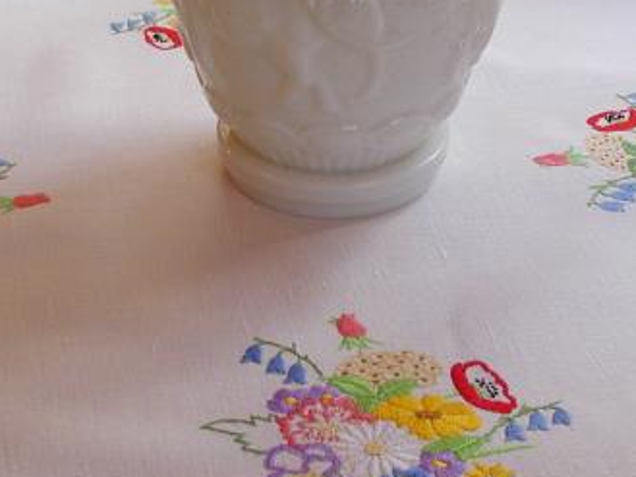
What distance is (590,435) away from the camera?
0.59 metres

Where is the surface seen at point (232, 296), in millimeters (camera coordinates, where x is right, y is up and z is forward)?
(-51, -35, 697)

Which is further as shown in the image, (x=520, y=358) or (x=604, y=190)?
(x=604, y=190)

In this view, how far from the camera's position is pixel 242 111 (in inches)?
28.6

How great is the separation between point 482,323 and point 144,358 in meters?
0.20

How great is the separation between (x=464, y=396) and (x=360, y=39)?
21cm

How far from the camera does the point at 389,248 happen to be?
2.44 ft

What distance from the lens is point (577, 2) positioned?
1.09 metres

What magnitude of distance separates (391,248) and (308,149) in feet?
0.27

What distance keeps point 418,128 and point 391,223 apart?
67 millimetres

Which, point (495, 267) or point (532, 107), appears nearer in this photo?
point (495, 267)

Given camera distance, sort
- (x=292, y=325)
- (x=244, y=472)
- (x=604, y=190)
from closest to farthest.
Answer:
(x=244, y=472), (x=292, y=325), (x=604, y=190)

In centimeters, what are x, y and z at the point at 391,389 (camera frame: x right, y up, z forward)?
(4, -8, 63)

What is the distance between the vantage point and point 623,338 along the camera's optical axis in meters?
0.66

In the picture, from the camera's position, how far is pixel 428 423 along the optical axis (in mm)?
603

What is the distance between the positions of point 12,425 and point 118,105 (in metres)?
0.36

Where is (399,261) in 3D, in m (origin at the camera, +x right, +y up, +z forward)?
(0.05, -0.01, 0.73)

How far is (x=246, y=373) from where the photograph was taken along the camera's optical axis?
64 centimetres

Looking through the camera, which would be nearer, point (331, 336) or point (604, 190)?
point (331, 336)

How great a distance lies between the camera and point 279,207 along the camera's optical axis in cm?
78

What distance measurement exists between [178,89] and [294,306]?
30 centimetres

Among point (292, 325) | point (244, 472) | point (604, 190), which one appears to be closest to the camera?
point (244, 472)

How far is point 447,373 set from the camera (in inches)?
25.1
